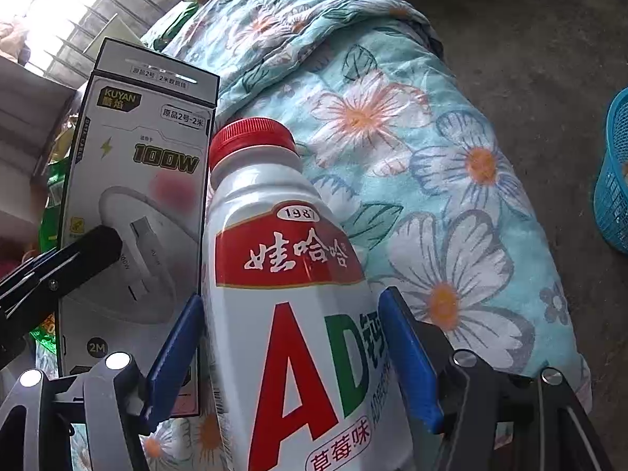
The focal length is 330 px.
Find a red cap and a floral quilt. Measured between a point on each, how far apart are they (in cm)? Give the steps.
Red cap: at (238, 135), depth ≈ 12.9 cm
Floral quilt: at (311, 45), depth ≈ 19.5 cm
Gap across the image ≈ 8.8 cm
Depth gap = 19.5 - 12.9 = 6.6 cm
Total distance = √(gap across the image² + depth gap²) = √(8.8² + 6.6²) = 11.0 cm
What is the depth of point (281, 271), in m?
0.092
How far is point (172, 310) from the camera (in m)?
0.159
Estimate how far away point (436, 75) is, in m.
0.154
